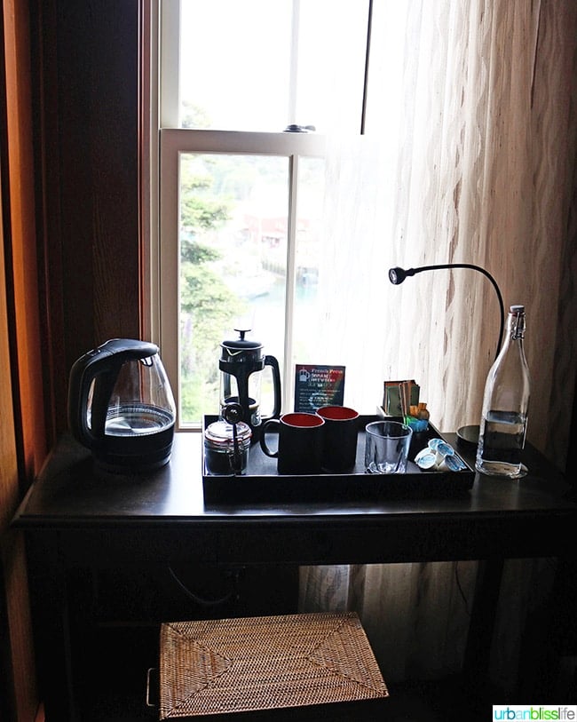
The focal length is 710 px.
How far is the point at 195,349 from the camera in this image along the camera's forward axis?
1.84 metres

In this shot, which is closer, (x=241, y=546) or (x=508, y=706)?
(x=241, y=546)

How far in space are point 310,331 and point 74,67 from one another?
826 mm

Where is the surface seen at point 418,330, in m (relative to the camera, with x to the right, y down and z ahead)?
(0.31, -0.07, 1.70)

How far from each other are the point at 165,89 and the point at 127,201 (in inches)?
13.7

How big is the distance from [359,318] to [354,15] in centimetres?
70

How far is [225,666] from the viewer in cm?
138

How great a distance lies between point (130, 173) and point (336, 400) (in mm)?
675

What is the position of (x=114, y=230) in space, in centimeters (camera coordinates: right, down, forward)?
(-39, -29, 158)

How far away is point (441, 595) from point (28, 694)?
3.32ft

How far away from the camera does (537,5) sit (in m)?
1.57

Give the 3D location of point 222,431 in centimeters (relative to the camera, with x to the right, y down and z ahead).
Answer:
(-13, 14, 141)

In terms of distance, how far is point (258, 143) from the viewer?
1.74 m

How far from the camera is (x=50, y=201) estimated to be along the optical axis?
5.05ft

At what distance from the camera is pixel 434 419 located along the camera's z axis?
177 centimetres

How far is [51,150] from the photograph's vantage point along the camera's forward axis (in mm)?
1523

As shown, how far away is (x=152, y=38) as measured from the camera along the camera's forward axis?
5.36ft

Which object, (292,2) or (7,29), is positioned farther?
(292,2)

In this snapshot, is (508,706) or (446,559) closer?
(446,559)

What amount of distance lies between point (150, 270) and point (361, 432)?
0.63m

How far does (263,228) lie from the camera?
5.94 feet
